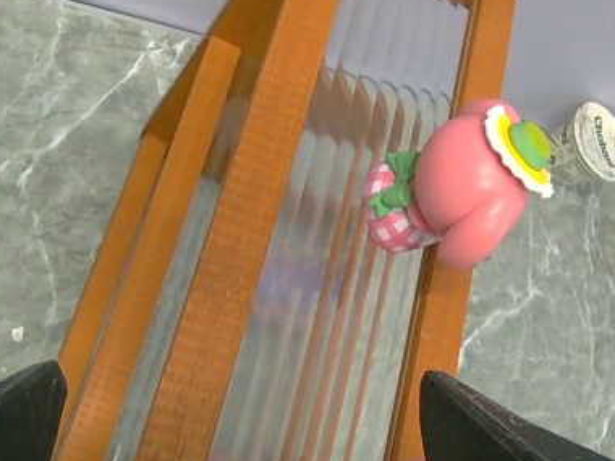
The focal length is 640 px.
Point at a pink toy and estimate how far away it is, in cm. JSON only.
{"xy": [453, 194], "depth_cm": 19.8}
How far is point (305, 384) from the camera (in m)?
0.219
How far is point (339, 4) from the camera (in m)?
0.245
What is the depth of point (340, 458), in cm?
21.7
